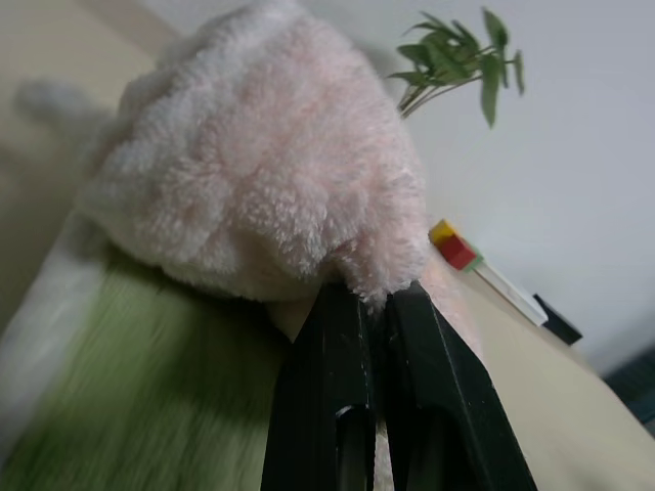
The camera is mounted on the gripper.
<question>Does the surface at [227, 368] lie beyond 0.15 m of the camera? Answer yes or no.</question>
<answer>No</answer>
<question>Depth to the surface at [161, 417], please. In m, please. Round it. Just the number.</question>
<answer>0.08</answer>
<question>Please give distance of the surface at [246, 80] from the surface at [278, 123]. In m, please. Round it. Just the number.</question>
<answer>0.01</answer>
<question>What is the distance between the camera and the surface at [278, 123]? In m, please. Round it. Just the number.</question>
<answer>0.08</answer>
